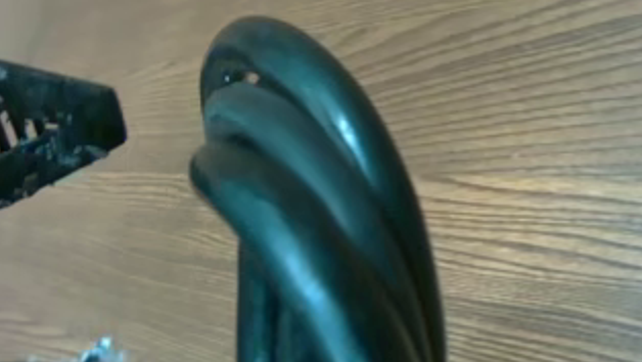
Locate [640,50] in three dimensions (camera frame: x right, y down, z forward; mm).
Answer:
(173, -71, 346)

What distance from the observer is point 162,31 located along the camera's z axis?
738 mm

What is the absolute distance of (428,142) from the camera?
16.72 inches

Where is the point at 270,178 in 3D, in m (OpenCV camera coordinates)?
(-0.006, 0.000, 0.077)

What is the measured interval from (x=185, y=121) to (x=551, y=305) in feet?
1.343

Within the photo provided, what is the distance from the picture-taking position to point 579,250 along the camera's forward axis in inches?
12.96

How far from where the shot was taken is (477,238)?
0.374m

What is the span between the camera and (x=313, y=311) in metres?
0.069

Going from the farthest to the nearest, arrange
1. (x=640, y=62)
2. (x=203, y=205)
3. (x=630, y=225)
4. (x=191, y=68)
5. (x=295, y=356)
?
(x=191, y=68)
(x=203, y=205)
(x=640, y=62)
(x=630, y=225)
(x=295, y=356)

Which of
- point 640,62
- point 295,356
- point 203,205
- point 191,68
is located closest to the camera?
point 295,356

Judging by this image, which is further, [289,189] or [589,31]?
[589,31]

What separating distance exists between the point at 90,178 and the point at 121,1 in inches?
9.83

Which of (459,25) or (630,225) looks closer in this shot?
(630,225)

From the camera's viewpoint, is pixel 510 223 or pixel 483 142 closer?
pixel 510 223

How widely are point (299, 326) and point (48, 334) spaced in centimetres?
66.5

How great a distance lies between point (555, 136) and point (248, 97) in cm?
30.9

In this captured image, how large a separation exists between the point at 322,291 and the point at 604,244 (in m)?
0.291

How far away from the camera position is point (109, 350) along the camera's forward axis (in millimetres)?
582

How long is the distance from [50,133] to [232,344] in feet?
1.127

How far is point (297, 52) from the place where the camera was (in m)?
0.088

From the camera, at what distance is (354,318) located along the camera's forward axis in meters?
0.068

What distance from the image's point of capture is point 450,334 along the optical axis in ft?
1.190

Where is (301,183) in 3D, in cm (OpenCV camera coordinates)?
(-0.2, 0.0, 7.7)
